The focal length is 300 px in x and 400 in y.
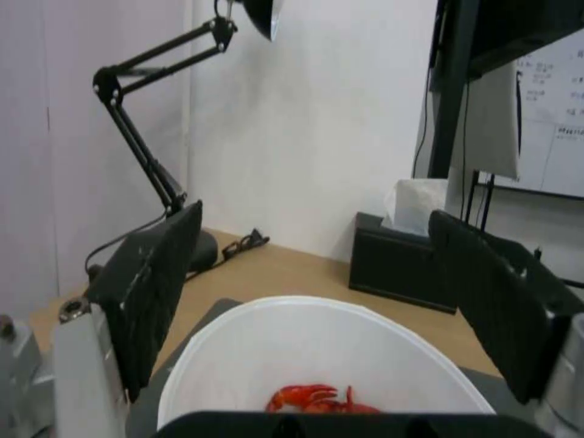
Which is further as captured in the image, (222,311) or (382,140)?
(382,140)

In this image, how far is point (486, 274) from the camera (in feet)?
0.304

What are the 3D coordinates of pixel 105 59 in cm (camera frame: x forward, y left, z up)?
(73.0, 46.5, 30.0)

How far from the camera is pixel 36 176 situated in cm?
72.8

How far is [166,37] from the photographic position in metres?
0.701

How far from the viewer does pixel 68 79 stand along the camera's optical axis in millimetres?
743

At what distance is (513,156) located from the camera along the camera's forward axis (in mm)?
1441

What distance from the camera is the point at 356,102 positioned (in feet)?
2.124

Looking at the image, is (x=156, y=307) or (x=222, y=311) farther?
(x=222, y=311)

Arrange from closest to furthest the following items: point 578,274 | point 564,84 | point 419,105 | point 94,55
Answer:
point 419,105, point 94,55, point 564,84, point 578,274

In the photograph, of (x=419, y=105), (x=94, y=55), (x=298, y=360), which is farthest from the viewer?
(x=94, y=55)

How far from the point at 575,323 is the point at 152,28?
0.832 metres

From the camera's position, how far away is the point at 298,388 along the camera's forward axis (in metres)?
0.302

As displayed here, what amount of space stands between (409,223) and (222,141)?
1.501 ft

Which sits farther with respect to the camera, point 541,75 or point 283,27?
point 541,75

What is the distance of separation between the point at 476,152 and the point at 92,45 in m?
1.748

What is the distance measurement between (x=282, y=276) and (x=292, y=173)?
0.202 metres

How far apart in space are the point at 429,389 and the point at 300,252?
47.4cm

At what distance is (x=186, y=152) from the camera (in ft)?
2.379

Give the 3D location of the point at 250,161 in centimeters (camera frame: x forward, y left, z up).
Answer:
(72.2, 10.1, 10.6)

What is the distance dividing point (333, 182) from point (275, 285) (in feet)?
0.791

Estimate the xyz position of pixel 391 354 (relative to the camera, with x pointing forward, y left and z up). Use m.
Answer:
(0.283, -0.096, -0.098)

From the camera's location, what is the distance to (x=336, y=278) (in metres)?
0.613
